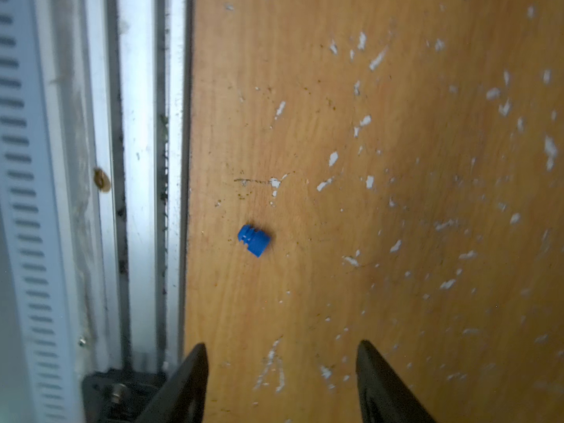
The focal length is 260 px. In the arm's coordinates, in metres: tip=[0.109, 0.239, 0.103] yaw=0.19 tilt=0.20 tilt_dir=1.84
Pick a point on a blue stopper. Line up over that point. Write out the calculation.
Blue stopper: pixel (251, 236)
Going straight down, the gripper lands at: (279, 242)
Offset right in the image ≈ -0.020 m
Offset up in the image ≈ 0.006 m
Image right, in the arm's axes = (cos(yaw), sin(yaw)) = (cos(0.19), sin(0.19)) = (0.982, 0.189)
Image up, in the arm's axes = (-sin(yaw), cos(yaw)) = (-0.189, 0.982)
Move = offset right × image right + offset up × image up = -0.020 × (0.982, 0.189) + 0.006 × (-0.189, 0.982) = (-0.021, 0.002) m
Goal = tip + move = (0.109, 0.239) + (-0.021, 0.002) = (0.088, 0.241) m
Length of the move = √((-0.021)² + 0.002²) = 0.021 m
Lined up before moving (within 0.02 m)? 0.021 ≥ 0.02, so no
